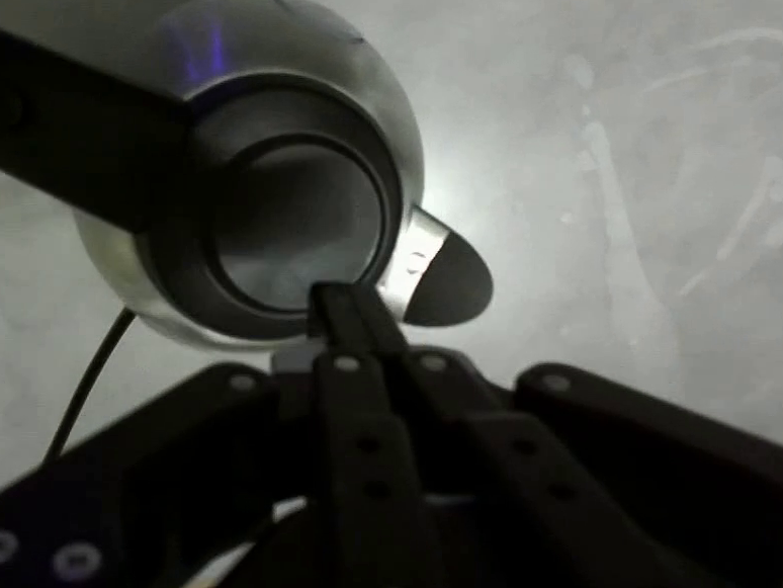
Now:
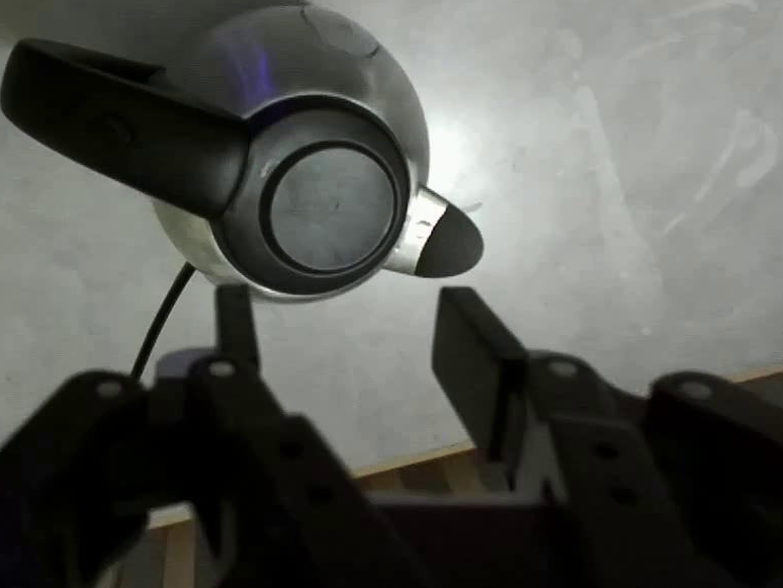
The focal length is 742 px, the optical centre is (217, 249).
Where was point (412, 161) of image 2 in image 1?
[405, 172]
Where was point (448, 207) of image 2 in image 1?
[449, 236]
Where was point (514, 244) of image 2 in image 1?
[511, 301]
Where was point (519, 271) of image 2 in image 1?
[515, 333]
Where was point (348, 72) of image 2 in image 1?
[327, 53]
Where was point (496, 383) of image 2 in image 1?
on the gripper
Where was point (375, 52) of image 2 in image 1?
[361, 41]
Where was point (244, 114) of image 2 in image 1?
[185, 95]
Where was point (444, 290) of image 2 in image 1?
moved
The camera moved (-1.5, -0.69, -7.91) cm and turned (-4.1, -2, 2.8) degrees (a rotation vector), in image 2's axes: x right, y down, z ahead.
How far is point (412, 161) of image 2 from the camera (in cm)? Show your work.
Same point in image 1: (405, 172)
Lens distortion: small
Without the rotation = (405, 172) rotated by (4.1, 2, -2.8) degrees = (430, 107)
Disparity in y = 107 - 161 = -54 px
Pixels from centre = 107 - 249 = -142 px
Depth = (focal length · move down - pixels from centre · move ahead) / disparity = (742 · (-0.69) - (-142) · (-7.91)) / (-54) = (-511.98 - 1123.22) / (-54) = -1635.2 / (-54) = 30.3 cm
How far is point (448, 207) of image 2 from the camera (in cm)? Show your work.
Same point in image 1: (449, 236)
Lens distortion: small
Without the rotation = (449, 236) rotated by (4.1, 2, -2.8) degrees = (477, 170)
Disparity in y = 170 - 207 = -37 px
Pixels from centre = 170 - 249 = -79 px
Depth = (focal length · move down - pixels from centre · move ahead) / disparity = (742 · (-0.69) - (-79) · (-7.91)) / (-37) = (-511.98 - 624.89) / (-37) = -1136.87 / (-37) = 30.7 cm
